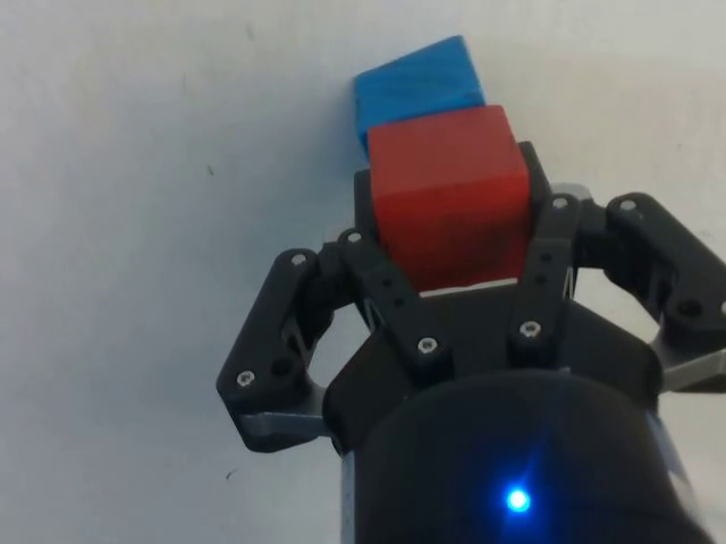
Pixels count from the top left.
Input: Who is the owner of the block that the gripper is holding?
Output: The photo cannot tell
Input: What's the z-distance of the spot at pixel column 172, row 428 from the camera? Report lengths in centimetres. A rough figure will do. Digits only.
Output: 45
Input: How much farther away does the spot at pixel column 183, row 316 sit than the spot at pixel column 693, row 43? Report lengths in centimetres. A rough figure will do. Digits only.
Output: 9
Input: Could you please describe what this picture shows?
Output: A black robotic gripper with a glowing blue light holds a red block above a pale surface, with a blue block just beyond it.
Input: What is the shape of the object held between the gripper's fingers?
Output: Cube-like block
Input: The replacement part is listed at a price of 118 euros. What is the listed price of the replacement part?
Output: 118 euros
Input: What's farther from the viewpoint: the spot at pixel column 92, row 452 or the blue cube @ column 413, row 83?
Output: spot at pixel column 92, row 452
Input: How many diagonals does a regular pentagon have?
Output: Five diagonals
Input: i need the depth for the spot at pixel column 14, row 212
Report lengths in centimetres. A rough figure will do. Digits only.
Output: 34
